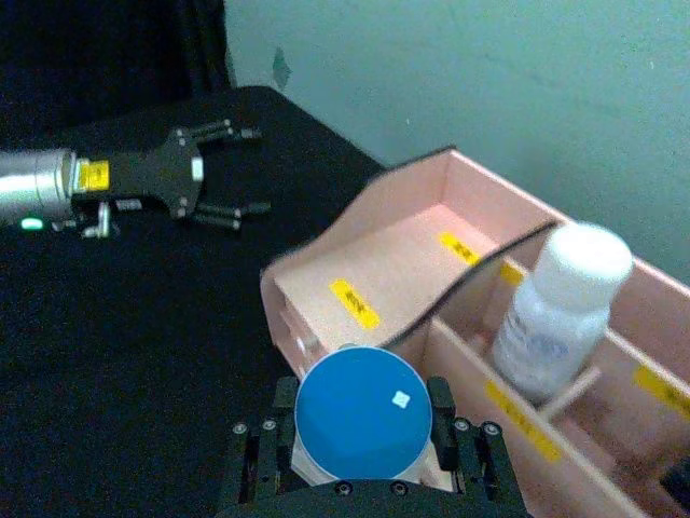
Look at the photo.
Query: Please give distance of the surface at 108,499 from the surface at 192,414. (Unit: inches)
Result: My estimate is 2.9 inches.
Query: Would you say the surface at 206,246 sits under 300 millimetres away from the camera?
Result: no
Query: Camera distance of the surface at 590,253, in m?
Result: Roughly 0.182 metres from the viewpoint.
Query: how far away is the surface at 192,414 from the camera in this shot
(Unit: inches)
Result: It's 13.1 inches away.
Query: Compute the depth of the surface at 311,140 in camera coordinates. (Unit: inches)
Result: The depth is 25.7 inches.
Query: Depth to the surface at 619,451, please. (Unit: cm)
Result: It's roughly 25.4 centimetres from the lens.
